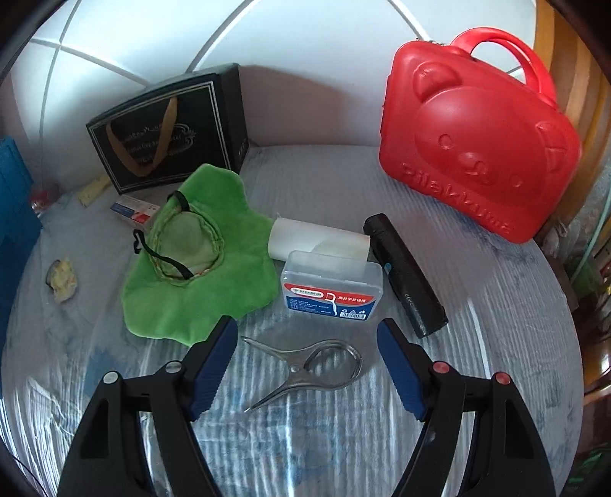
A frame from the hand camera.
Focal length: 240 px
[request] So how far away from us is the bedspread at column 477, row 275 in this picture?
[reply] 0.250 meters or so.
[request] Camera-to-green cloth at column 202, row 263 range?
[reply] 0.236 meters or so.
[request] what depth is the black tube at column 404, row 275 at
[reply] I'd say 0.225 meters.
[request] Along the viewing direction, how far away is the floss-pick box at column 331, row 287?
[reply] The depth is 0.185 meters.
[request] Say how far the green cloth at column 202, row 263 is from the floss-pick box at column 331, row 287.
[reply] 0.143 meters or so.
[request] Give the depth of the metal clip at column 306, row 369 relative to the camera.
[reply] It's about 0.184 meters away.
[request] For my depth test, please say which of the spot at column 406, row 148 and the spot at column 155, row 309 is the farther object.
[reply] The spot at column 406, row 148 lies farther out.
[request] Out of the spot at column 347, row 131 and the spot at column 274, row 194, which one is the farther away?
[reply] Farther: the spot at column 347, row 131
